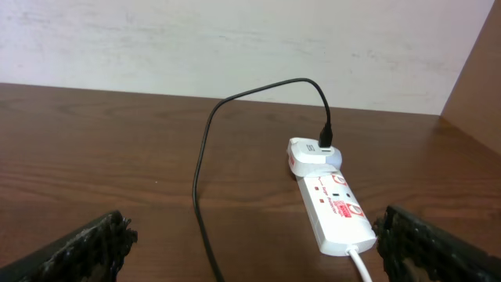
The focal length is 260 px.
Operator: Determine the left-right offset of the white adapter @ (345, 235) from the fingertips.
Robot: Close to 4.1in right.
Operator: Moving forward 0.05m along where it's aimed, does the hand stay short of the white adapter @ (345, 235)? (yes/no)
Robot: yes
